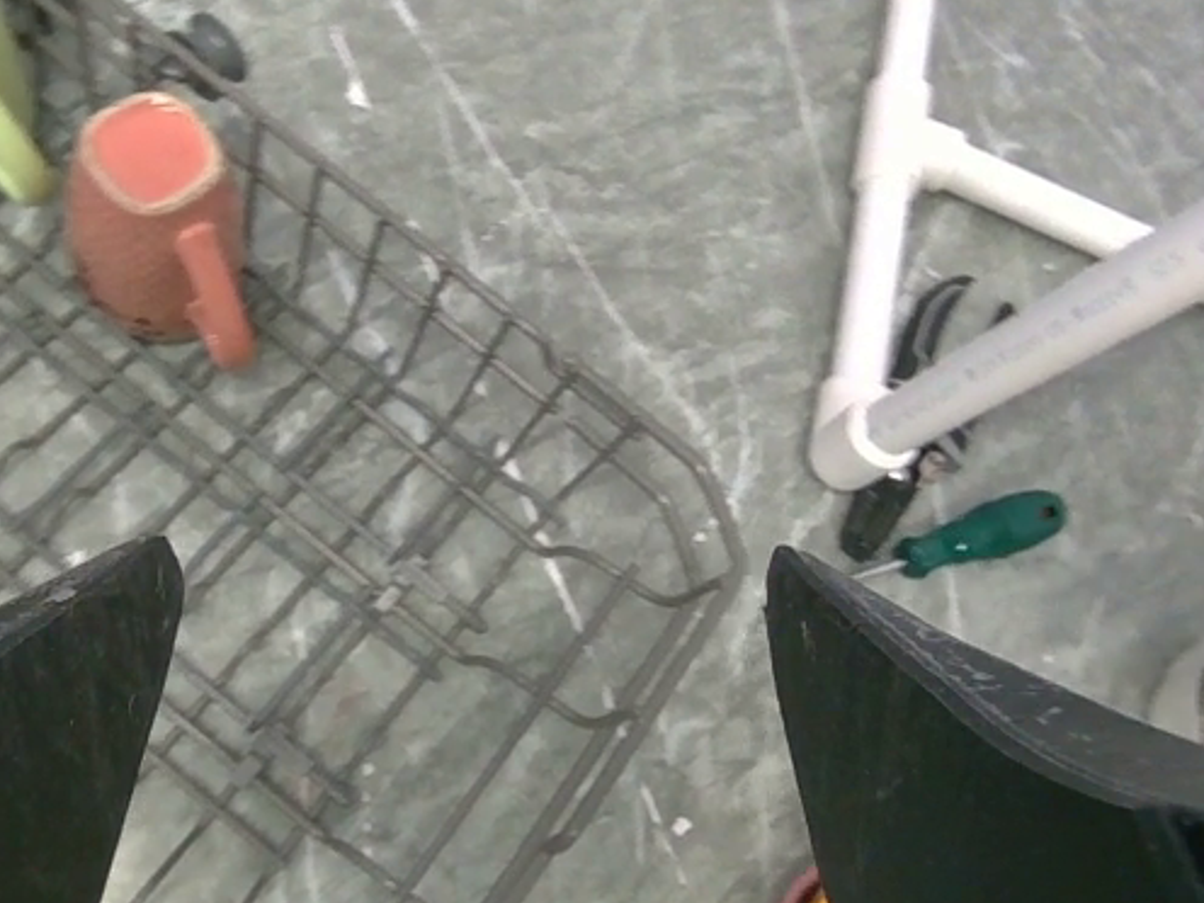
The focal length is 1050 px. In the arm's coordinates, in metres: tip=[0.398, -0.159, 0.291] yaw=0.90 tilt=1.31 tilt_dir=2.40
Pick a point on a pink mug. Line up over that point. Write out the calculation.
Pink mug: at (154, 202)
Where the gripper would land: (316, 773)
Offset right in the image ≈ -0.075 m
Offset up in the image ≈ 0.169 m
Image right, in the arm's axes = (cos(yaw), sin(yaw)) = (cos(0.90), sin(0.90)) = (0.622, 0.783)
Image up, in the arm's axes = (-sin(yaw), cos(yaw)) = (-0.783, 0.622)
Move = offset right · image right + offset up · image up = -0.075 · (0.622, 0.783) + 0.169 · (-0.783, 0.622) = (-0.179, 0.046) m
New position = tip + move = (0.398, -0.159) + (-0.179, 0.046) = (0.219, -0.113) m
Distance to move = √((-0.179)² + 0.046²) = 0.185 m
Lined up before moving (within 0.02 m)? 0.185 ≥ 0.02, so no
